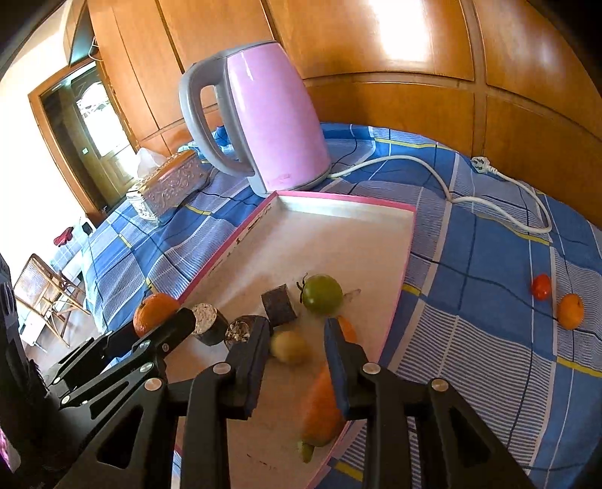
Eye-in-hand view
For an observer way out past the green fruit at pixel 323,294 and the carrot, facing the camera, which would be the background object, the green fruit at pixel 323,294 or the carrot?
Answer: The carrot.
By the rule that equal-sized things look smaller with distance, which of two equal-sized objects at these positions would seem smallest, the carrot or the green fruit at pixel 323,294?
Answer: The green fruit.
